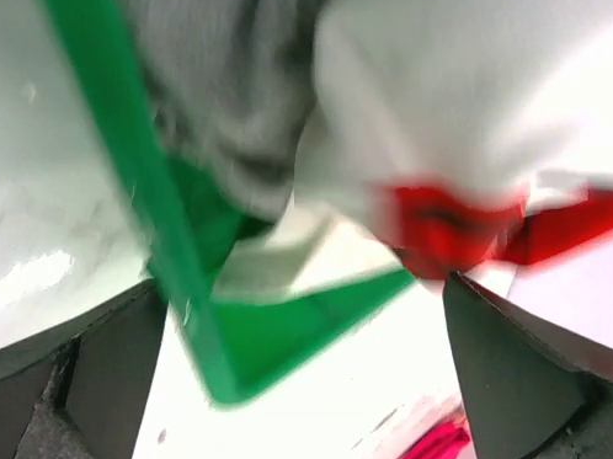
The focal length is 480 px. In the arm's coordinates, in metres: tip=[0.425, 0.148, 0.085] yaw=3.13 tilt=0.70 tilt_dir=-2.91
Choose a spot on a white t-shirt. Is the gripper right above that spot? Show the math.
White t-shirt: at (502, 78)
Going straight down, the gripper lands at: (194, 185)
Error right in the picture ≈ 0.039 m
Error up in the picture ≈ 0.065 m
Picture right, in the arm's axes = (cos(yaw), sin(yaw)) = (cos(3.13), sin(3.13)) = (-1.000, 0.012)
Picture up, in the arm's axes = (-sin(yaw), cos(yaw)) = (-0.012, -1.000)
Move = error right * picture right + error up * picture up = 0.039 * (-1.000, 0.012) + 0.065 * (-0.012, -1.000) = (-0.040, -0.065) m
Goal = tip + move = (0.425, 0.148) + (-0.040, -0.065) = (0.385, 0.083) m
Distance to move = sqrt((-0.040)^2 + (-0.065)^2) = 0.076 m
Lined up (within 0.02 m)? 0.076 >= 0.02, so no
